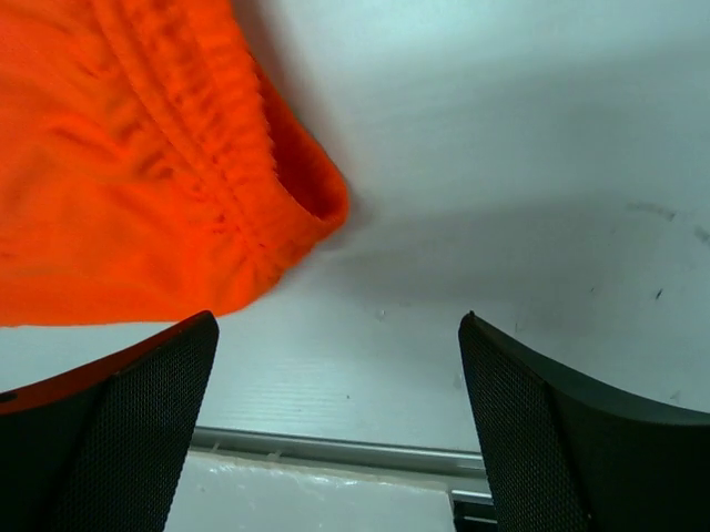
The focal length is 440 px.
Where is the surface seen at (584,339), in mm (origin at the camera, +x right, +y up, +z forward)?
(98, -29, 184)

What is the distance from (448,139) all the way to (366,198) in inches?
1.61

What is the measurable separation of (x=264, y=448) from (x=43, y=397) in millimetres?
265

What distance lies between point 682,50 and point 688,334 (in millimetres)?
106

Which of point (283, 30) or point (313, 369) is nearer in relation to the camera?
point (283, 30)

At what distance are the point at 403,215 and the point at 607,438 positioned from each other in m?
0.125

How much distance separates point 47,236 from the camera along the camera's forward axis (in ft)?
0.729

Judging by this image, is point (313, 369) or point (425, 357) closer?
point (425, 357)

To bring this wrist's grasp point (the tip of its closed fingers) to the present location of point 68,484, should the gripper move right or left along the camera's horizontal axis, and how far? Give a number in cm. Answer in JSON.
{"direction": "left", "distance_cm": 4.2}

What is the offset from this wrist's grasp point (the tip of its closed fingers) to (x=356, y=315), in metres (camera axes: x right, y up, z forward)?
(0.007, -0.005, 0.066)

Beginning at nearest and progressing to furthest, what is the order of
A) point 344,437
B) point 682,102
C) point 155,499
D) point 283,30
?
point 155,499 → point 682,102 → point 283,30 → point 344,437

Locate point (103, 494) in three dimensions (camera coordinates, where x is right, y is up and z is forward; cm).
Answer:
(-4.9, -4.3, 8.3)

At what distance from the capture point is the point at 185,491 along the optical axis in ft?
1.254

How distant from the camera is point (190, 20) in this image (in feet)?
0.438

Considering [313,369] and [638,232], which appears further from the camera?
[313,369]

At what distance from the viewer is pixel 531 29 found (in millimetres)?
130

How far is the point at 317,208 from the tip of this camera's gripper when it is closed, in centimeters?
4.6

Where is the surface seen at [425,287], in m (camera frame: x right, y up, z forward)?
(0.031, -0.007, 0.194)

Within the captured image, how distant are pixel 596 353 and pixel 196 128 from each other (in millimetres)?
184

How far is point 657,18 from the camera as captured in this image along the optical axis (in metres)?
0.120

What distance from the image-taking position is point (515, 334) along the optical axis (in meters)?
0.193

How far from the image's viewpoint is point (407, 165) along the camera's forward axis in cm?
16.5

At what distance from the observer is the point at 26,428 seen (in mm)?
63

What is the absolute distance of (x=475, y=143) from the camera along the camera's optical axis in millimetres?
153

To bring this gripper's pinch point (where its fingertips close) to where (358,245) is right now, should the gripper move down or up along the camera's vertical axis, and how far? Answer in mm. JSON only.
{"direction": "up", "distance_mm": 29}

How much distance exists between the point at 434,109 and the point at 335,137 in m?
0.039

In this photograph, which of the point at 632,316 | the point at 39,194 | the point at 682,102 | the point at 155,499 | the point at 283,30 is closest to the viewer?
the point at 155,499
